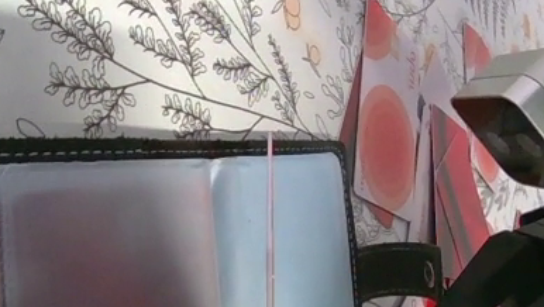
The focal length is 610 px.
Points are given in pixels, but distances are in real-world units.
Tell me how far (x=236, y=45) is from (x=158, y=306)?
0.084 m

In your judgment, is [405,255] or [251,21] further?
[405,255]

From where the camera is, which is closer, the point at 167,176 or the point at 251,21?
the point at 167,176

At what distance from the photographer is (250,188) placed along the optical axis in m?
0.167

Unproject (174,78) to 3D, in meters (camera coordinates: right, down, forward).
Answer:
(-0.026, -0.020, 0.163)

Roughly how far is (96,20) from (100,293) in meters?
0.063

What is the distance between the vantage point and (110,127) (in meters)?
0.144

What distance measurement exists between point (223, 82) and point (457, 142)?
0.625 feet

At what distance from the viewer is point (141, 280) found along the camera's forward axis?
13.3cm

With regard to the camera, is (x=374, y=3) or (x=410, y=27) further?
(x=410, y=27)

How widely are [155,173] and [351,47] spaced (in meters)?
0.130

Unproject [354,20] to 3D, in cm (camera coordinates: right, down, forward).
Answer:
(3.3, -5.3, 25.0)

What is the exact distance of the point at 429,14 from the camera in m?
0.319

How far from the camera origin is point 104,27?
145 millimetres

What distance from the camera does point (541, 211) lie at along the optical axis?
0.775 ft

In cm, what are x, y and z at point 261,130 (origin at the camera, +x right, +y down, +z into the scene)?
(-0.3, -0.7, 19.2)

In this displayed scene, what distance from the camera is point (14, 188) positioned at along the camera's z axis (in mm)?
111

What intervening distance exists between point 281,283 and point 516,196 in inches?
12.01

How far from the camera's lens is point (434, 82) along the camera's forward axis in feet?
1.037

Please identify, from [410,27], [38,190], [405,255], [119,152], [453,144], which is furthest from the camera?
[453,144]

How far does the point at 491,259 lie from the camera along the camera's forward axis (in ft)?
0.699

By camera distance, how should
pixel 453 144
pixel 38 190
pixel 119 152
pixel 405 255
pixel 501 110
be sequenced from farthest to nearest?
pixel 453 144, pixel 405 255, pixel 501 110, pixel 119 152, pixel 38 190
